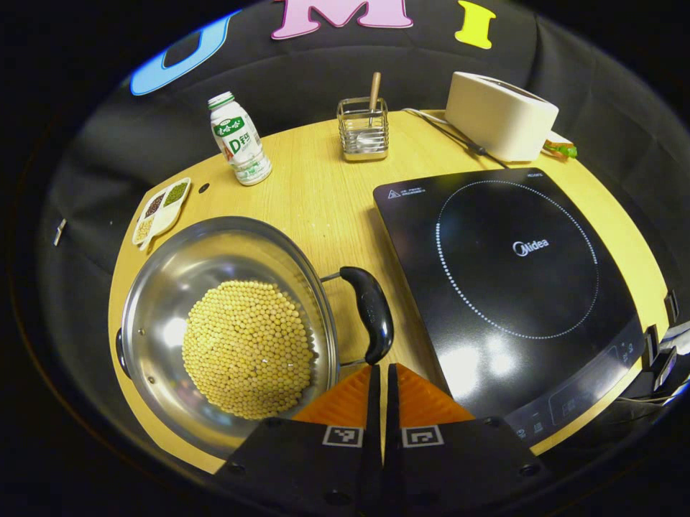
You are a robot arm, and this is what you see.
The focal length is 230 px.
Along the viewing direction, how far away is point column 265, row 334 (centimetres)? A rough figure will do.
Roughly 22 cm

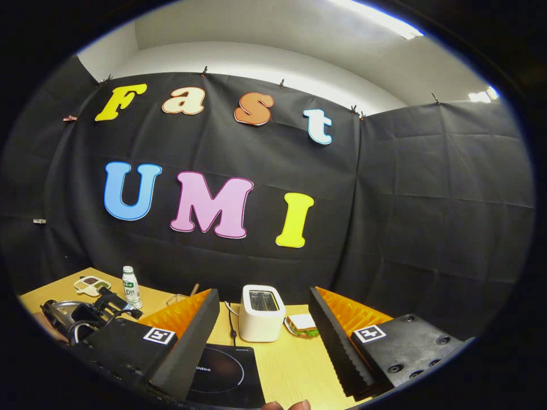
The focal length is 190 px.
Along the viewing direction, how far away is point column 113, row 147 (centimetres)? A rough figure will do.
Roughly 64 cm

